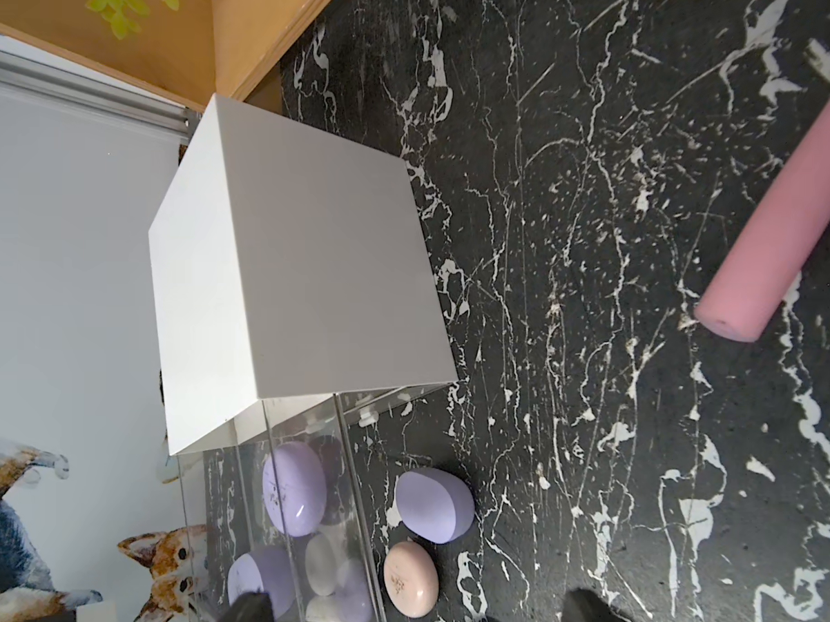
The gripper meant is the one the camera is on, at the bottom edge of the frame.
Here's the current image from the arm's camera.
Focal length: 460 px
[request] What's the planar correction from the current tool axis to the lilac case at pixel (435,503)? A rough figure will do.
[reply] 0.01 meters to the right, then 0.14 meters down
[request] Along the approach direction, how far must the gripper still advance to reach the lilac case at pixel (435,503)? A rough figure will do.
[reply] 0.17 meters
